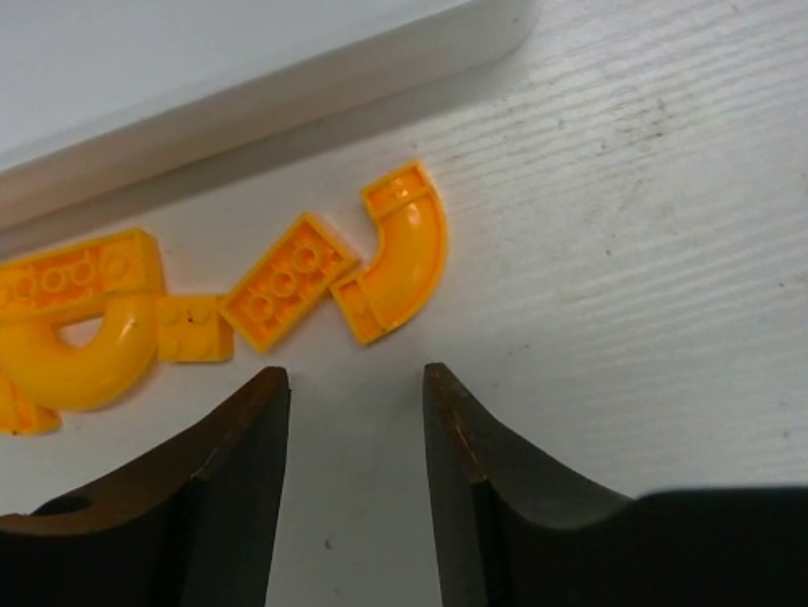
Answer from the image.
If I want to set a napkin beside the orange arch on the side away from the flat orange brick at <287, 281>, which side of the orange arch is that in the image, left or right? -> left
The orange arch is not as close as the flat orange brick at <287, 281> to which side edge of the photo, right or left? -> right
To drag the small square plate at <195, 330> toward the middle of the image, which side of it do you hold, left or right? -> right
